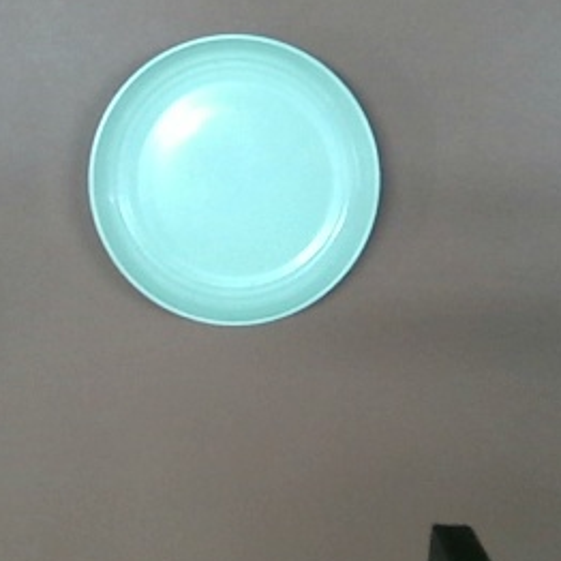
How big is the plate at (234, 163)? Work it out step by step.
True size ≈ 19.8 cm
Edge pixels: (235, 35), (235, 324)
Size in the image = 324 - 35 = 289 px
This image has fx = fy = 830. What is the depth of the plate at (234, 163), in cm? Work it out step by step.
Depth = focal length × true size / size in the image = 830 × 19.8 / 289 = 56.9 cm
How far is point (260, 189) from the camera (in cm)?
58.7
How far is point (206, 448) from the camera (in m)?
0.624
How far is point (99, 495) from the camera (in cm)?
63.3
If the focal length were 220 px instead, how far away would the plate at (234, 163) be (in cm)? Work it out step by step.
Depth = focal length × true size / size in the image = 220 × 19.8 / 289 = 15.1 cm
